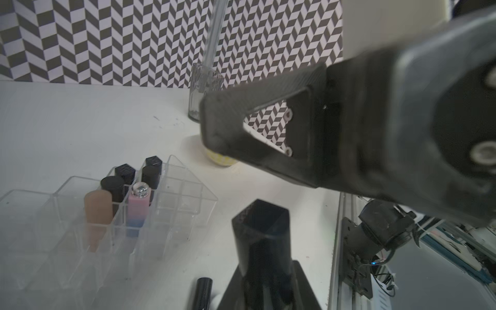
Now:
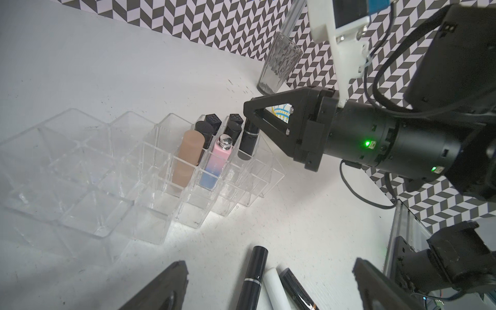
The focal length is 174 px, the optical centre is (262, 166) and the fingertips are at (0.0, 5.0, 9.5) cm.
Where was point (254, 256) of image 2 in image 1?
[197, 291]
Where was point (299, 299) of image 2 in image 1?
out of view
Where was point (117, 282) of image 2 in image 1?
out of view
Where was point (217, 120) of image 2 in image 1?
[129, 169]
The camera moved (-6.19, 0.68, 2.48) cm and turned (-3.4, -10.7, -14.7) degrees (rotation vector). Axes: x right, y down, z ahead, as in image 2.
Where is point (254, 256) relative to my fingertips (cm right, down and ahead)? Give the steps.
Match in image 1: (197, 291)
Lens distortion: small
Without the rotation = (197, 291) rotated by (3.4, 10.7, 14.7) degrees = (208, 255)
Shift in x = 208 - 254 = -46 px
Pixels from centre = 208 - 262 = -54 px
Depth = (focal length * move right - pixels from centre * move ahead) / shift = (174 * (-6.19) - (-54) * 2.48) / (-46) = (-1077.06 - (-133.92)) / (-46) = -943.14 / (-46) = 20.5 cm
Right of the camera: about -1.1 cm
Down from the camera: about 10.0 cm
Offset = (right, down, depth) - fingertips = (-1.1, 10.0, 20.5) - (0.0, 5.0, 9.5) = (-1.1, 5.0, 11.0) cm
Is that point where the fingertips would close? no
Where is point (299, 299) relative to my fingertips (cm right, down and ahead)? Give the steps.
Match in image 1: out of view, so can't triangulate
Depth by eye: about 20.9 cm
Right of the camera: about 4.2 cm
Down from the camera: about 14.9 cm
Offset = (right, down, depth) - fingertips = (4.2, 14.9, 20.9) - (0.0, 5.0, 9.5) = (4.2, 9.9, 11.4) cm
Is that point where the fingertips would close? no
